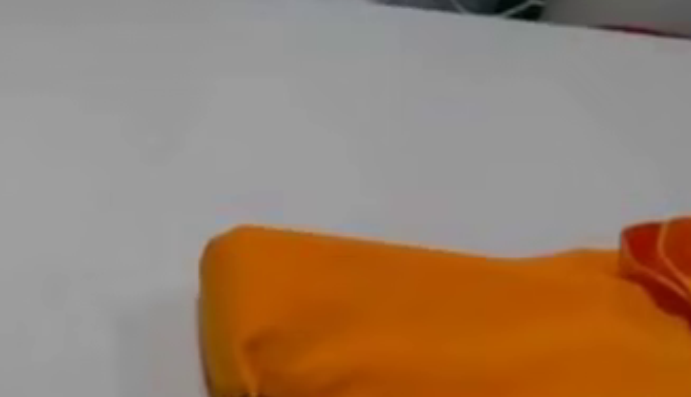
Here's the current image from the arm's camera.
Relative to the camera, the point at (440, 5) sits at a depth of 211.4 cm.
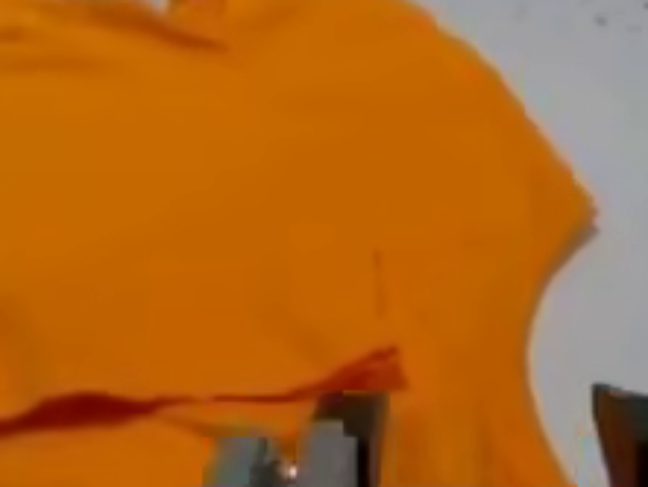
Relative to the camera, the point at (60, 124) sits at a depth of 44.8 cm.
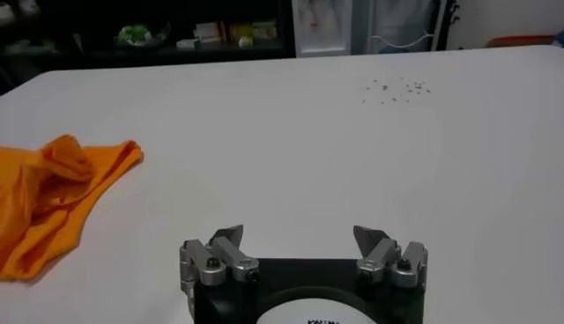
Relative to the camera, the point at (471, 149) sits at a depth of 37.6 cm.
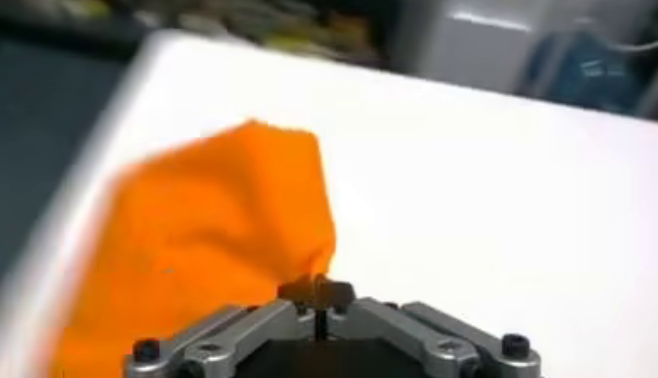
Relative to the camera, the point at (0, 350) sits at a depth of 33.0 cm.
